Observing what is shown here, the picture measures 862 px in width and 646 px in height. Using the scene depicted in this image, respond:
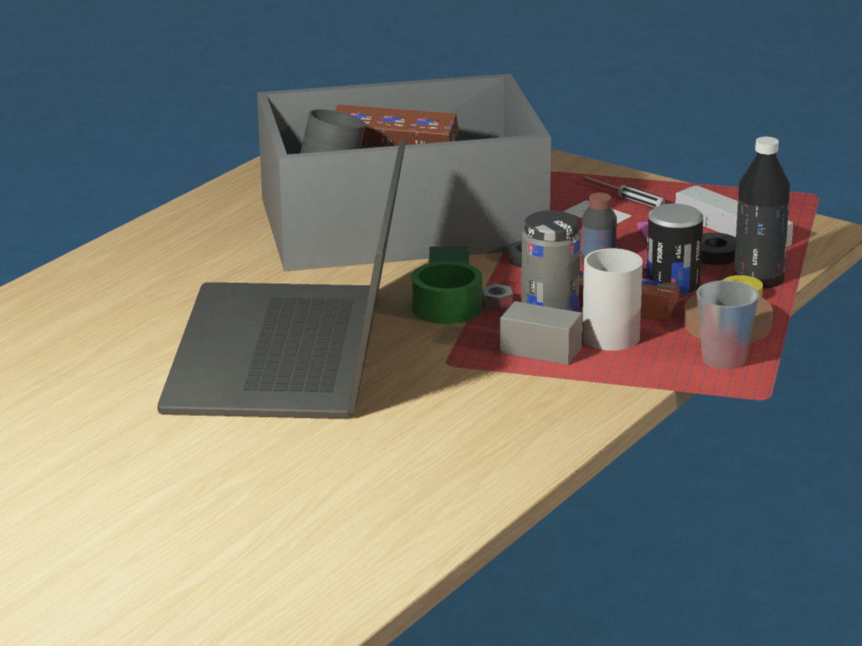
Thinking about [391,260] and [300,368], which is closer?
[300,368]

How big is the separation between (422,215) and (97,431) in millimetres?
630

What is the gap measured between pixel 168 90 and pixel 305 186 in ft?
10.22

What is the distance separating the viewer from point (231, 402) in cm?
275.2

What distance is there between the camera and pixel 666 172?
555.2cm

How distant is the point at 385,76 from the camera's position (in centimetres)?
617.8

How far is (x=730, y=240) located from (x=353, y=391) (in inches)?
27.64

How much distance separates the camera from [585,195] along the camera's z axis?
3345mm

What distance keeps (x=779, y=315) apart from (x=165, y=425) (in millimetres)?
841

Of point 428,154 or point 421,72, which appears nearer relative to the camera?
point 428,154

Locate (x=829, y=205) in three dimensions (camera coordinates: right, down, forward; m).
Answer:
(0.957, -0.282, 5.356)

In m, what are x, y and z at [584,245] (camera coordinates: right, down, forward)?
(0.214, -0.109, 3.110)

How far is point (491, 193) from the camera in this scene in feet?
10.24

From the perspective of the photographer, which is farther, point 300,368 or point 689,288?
point 689,288

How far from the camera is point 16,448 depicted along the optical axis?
2.68m

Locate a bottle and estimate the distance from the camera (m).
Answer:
[598, 225], 3.084 m

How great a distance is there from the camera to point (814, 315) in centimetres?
482.7

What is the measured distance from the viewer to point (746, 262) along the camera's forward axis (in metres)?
3.04

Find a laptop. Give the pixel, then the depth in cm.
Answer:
(277, 345), 288.7 cm
